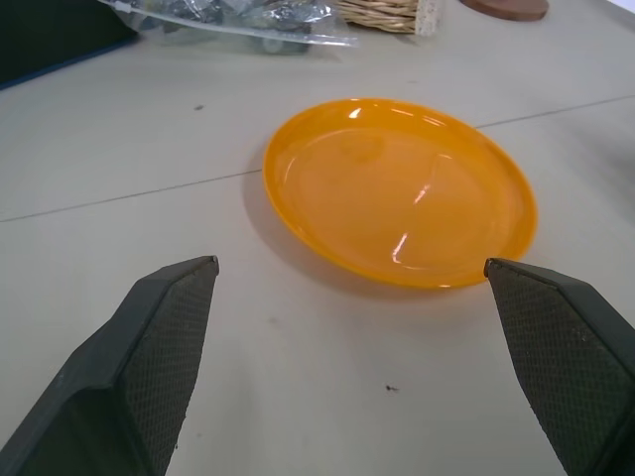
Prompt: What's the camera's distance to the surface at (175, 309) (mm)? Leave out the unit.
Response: 76

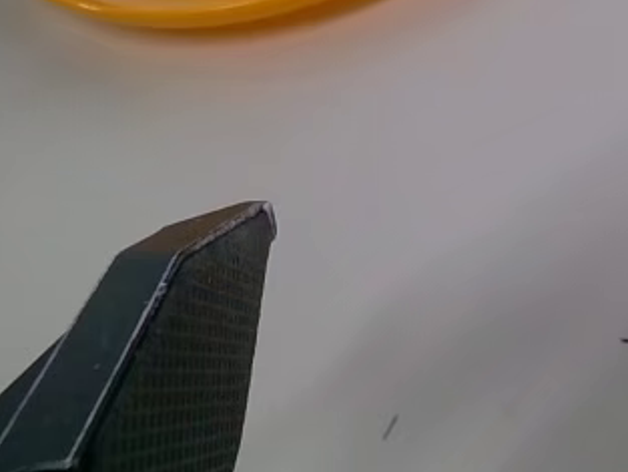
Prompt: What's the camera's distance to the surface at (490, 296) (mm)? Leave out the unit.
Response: 187

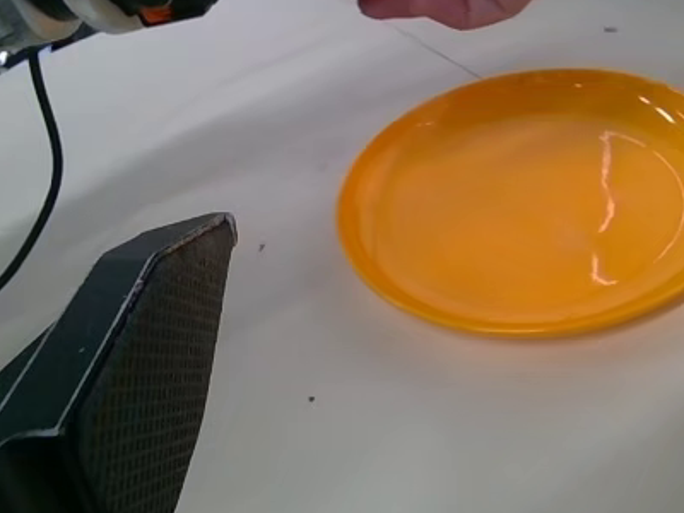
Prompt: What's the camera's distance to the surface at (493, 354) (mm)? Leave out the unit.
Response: 272

